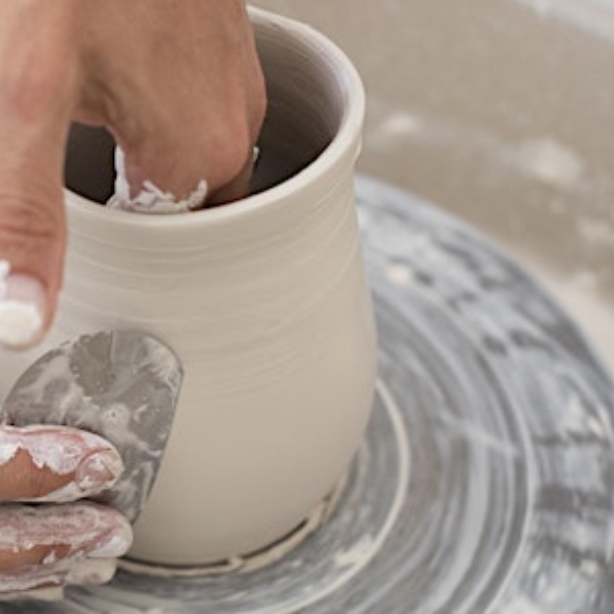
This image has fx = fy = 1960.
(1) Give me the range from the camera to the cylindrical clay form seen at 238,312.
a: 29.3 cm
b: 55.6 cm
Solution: b
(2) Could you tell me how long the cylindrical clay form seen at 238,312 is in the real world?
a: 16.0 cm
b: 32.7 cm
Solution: a
